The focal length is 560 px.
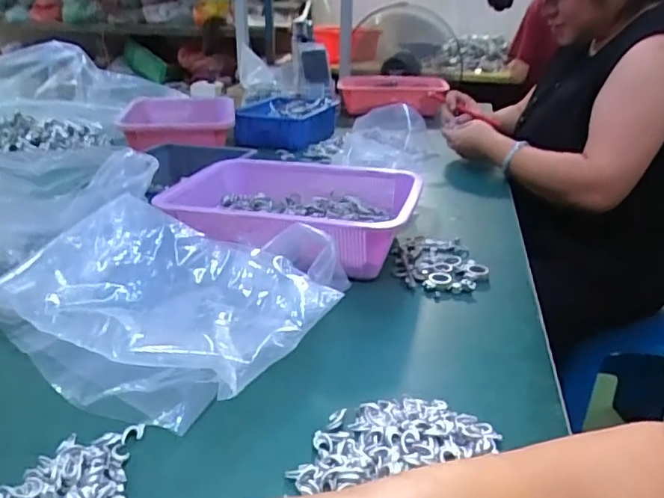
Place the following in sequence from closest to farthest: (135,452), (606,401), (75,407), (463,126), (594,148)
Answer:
(135,452)
(75,407)
(594,148)
(463,126)
(606,401)

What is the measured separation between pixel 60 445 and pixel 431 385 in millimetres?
287

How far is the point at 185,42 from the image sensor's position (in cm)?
252.1

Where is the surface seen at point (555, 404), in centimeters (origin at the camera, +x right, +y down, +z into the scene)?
(17.7, 12.3, 44.4)

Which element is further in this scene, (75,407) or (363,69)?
(363,69)

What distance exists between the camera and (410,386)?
18.64 inches

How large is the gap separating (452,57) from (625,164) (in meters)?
1.22

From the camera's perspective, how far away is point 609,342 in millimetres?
1035

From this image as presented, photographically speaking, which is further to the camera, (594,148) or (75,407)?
(594,148)

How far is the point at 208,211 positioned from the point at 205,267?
92mm

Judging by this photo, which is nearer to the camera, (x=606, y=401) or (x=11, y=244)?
(x=11, y=244)

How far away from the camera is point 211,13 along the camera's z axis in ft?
7.50

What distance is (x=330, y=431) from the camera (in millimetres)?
417

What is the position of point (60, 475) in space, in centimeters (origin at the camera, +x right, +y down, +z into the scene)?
(-17.4, 14.6, 36.2)

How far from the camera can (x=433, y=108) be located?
1.31m

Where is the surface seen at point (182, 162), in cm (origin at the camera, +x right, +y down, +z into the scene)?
(-24.9, -14.3, 93.3)

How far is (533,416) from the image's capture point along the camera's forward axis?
1.425 ft

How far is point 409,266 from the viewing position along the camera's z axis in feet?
2.18

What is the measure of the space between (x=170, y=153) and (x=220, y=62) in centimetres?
190.5

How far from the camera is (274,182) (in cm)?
77.8

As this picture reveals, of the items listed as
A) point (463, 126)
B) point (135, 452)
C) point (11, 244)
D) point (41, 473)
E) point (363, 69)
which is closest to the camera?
point (41, 473)

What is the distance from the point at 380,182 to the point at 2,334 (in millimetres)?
467

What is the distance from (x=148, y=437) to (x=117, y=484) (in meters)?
0.05
